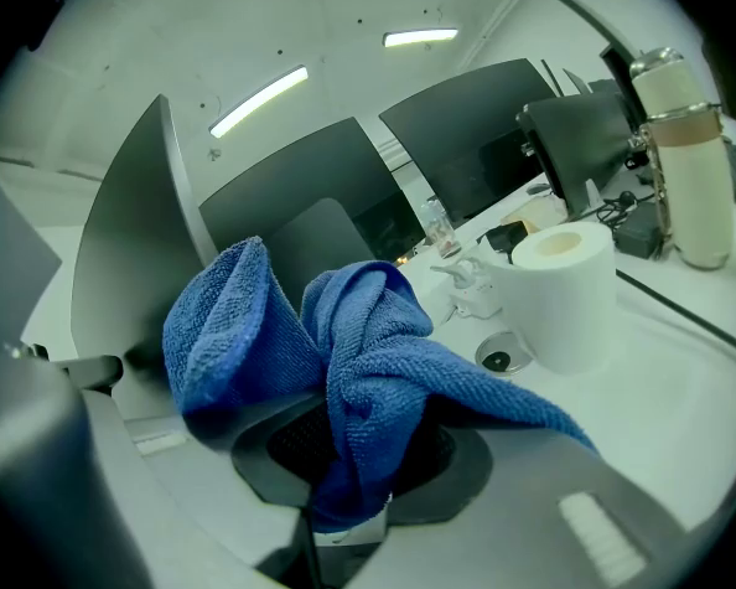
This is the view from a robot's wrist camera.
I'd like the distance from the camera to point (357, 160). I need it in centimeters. 39.3
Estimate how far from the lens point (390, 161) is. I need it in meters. 2.691
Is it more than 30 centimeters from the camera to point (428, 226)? Yep.
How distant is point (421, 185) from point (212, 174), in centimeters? 346.2
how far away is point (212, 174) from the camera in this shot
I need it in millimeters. 2101
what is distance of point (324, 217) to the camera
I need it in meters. 0.219
